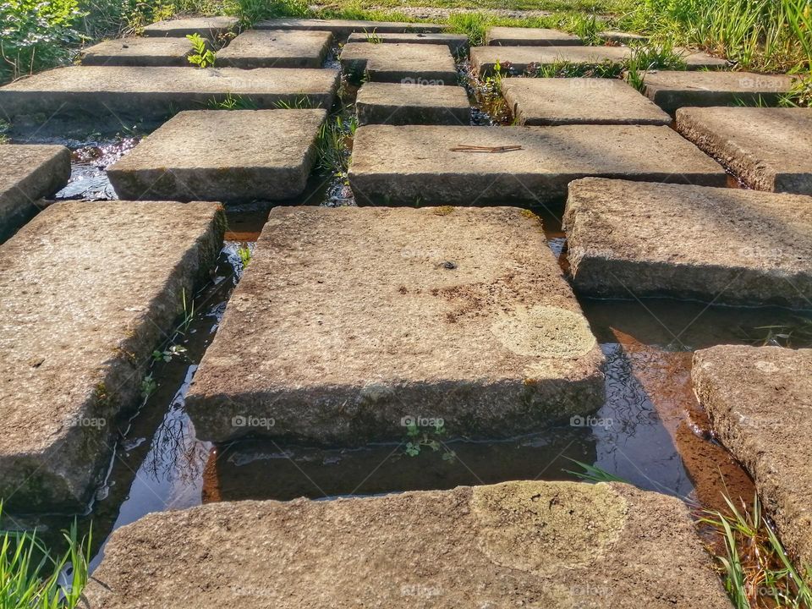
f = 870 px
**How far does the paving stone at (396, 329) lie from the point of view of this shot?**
~4.7 ft

